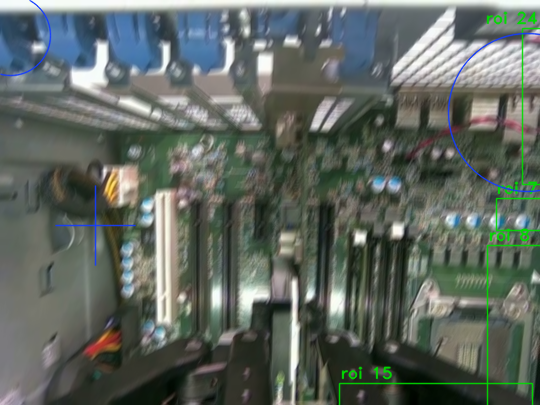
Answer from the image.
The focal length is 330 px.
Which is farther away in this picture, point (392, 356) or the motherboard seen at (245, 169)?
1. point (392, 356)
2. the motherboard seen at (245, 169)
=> 2
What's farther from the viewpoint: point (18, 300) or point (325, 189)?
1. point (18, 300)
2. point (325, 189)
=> 2
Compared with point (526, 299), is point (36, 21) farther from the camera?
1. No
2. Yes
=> 1
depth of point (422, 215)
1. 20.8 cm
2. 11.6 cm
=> 1
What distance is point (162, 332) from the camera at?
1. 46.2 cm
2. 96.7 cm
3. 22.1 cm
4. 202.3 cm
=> 3
